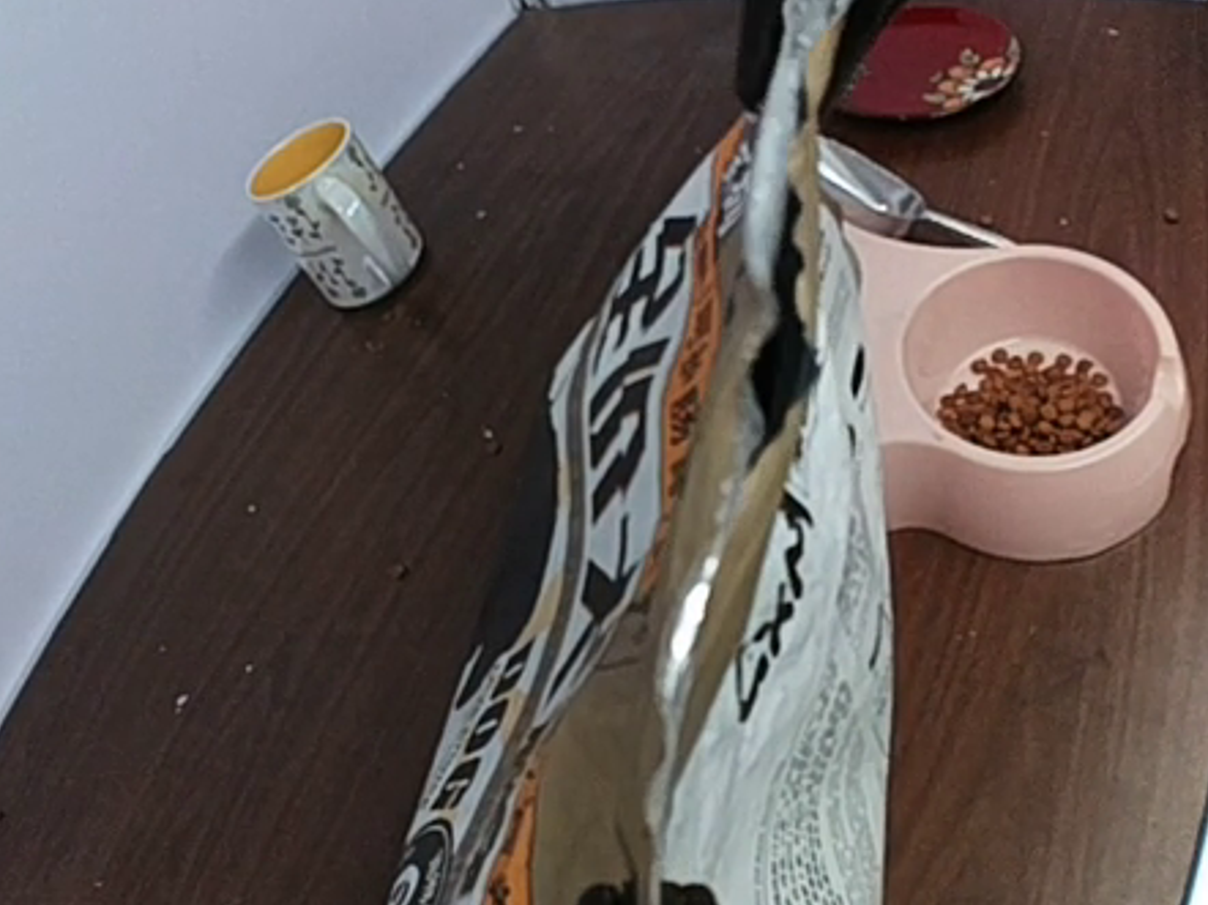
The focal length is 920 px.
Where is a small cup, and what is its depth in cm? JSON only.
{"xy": [318, 184], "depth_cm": 57.1}
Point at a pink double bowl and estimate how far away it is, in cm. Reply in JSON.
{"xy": [936, 307], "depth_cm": 43.1}
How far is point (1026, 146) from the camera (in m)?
0.538
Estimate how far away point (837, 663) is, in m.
0.184
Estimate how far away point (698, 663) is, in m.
0.104
